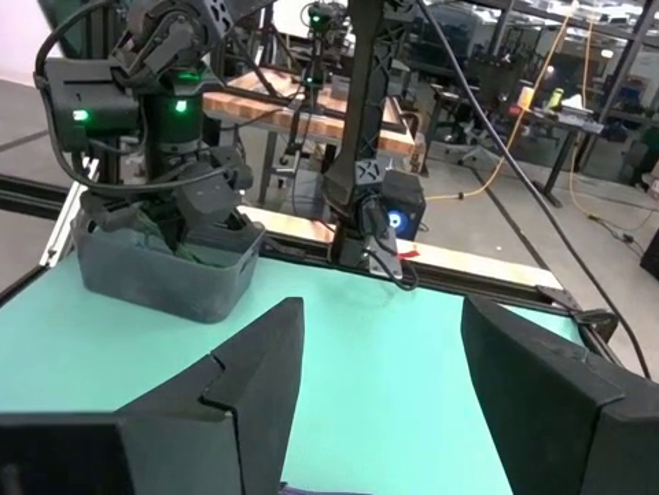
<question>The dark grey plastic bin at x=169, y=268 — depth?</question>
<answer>~47.2 centimetres</answer>
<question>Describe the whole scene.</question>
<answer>Two dark gripper fingers reach over a mint-green work surface, with a grey plastic bin at the far left. A black robot arm with green lights hangs over the bin, and a black upright post stands near the back edge. Beyond that are wooden-topped tables, cables, and a cluttered workspace on a grey floor.</answer>
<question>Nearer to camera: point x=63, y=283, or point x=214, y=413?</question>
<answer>Point x=214, y=413</answer>
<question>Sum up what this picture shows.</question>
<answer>A gripper's view of a mostly empty green work surface, with a robot arm reaching into a grey bin and a busy workspace behind.</answer>
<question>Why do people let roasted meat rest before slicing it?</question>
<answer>Resting helps the meat keep more of its juices when it is cut.</answer>
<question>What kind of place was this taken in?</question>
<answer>A robotics lab or workshop.</answer>
